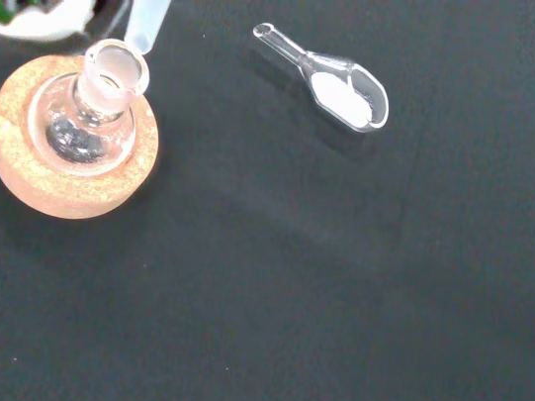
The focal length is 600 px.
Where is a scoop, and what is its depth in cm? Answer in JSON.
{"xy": [344, 88], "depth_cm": 41.6}
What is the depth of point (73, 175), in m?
0.293
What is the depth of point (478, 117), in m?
0.483
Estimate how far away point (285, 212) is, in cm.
38.0
